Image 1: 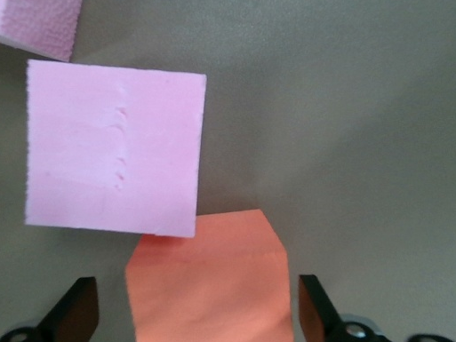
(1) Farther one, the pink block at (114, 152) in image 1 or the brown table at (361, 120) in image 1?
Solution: the brown table
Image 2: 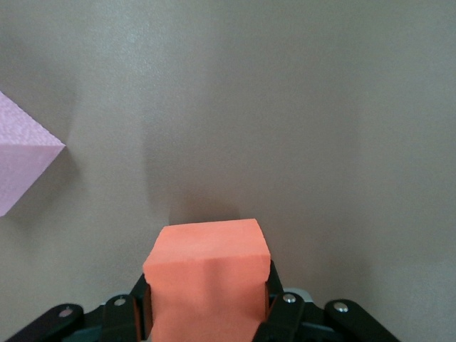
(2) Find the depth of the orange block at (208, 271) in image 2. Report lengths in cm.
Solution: around 12.4 centimetres
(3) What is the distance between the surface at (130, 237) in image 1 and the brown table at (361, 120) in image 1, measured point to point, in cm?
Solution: around 14.0 centimetres
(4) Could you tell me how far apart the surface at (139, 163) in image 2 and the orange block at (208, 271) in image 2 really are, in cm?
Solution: around 9.4 centimetres
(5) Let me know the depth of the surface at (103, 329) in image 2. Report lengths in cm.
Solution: around 8.9 centimetres
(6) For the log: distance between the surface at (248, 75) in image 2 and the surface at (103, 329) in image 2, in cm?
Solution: around 16.1 centimetres
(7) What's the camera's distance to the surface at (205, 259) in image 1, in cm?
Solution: around 12.9 centimetres
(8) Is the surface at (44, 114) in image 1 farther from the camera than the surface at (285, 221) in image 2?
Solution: nope
